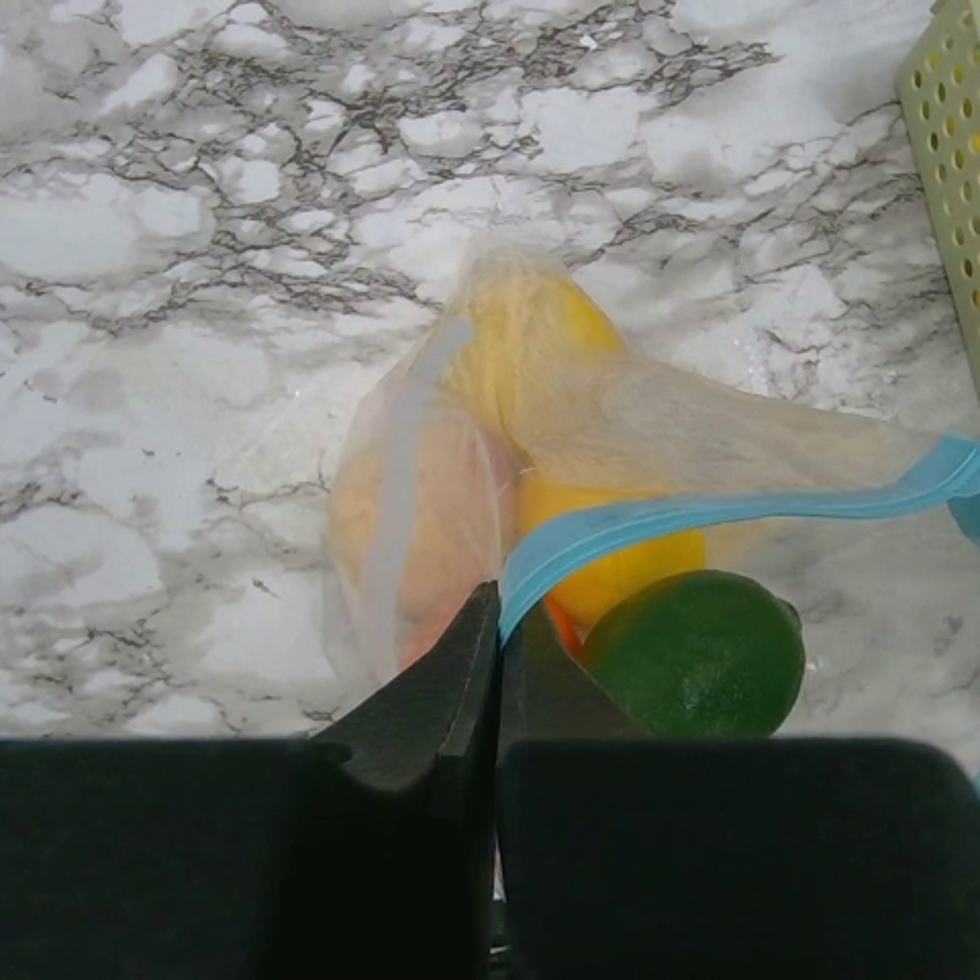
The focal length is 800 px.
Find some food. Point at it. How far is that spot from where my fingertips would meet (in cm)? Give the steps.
Where the fingertips would meet: pixel (509, 601), depth ≈ 14.9 cm
Food: pixel (699, 654), depth ≈ 25.1 cm
Forward = object depth - fingertip depth = 25.1 - 14.9 = 10.2 cm
Right of the fingertips ≈ 5.5 cm
Down from the fingertips ≈ 3.0 cm
Total distance = √(forward² + right² + down²) = √(10.2² + 5.5² + 3.0²) = 12.0 cm
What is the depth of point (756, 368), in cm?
38.1
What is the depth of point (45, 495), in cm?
38.0
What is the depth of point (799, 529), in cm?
38.1
